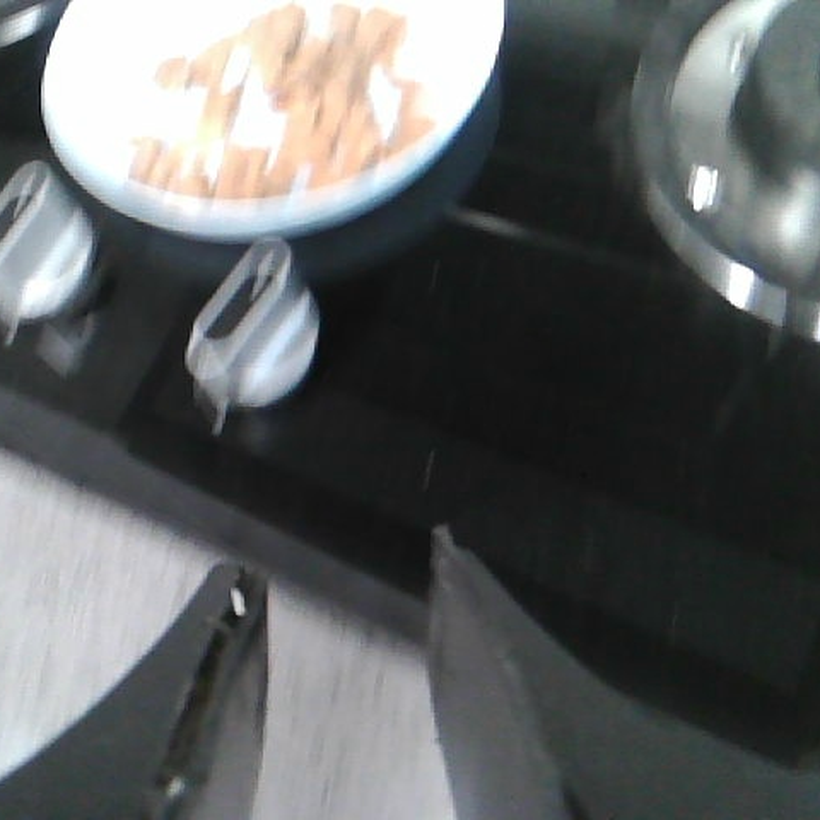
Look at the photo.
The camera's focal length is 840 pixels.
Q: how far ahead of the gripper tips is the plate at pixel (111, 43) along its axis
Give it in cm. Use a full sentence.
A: The axial distance from the jaws to the plate at pixel (111, 43) is 29.5 cm.
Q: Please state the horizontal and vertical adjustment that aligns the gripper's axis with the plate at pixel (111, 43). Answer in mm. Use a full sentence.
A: The alignment correction needed for the plate at pixel (111, 43) in gripper coordinates is 98 mm to the left and 83 mm up.
